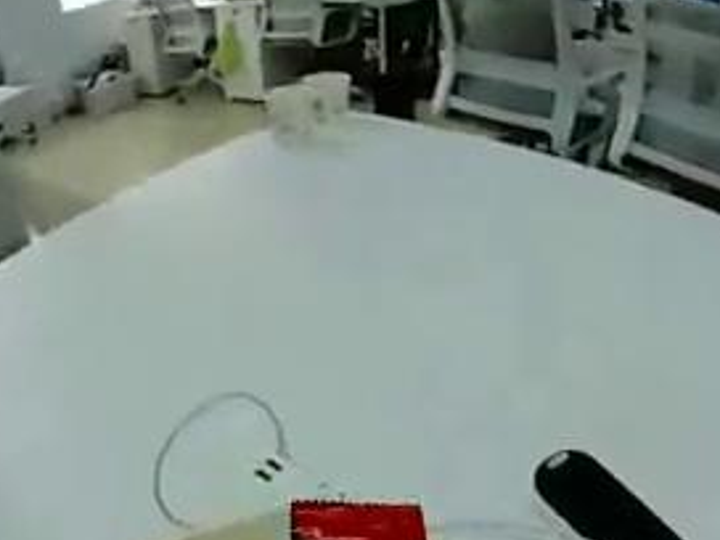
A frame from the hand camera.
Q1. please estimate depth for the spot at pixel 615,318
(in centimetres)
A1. The depth is 43.9 cm.

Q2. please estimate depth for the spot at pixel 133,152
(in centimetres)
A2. The depth is 320.4 cm.

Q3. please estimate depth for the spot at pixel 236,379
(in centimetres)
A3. The depth is 39.9 cm.

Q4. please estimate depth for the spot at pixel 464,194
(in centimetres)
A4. The depth is 64.1 cm.

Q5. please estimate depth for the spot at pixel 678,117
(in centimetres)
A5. The depth is 133.9 cm.

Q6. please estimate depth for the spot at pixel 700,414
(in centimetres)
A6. The depth is 34.4 cm.

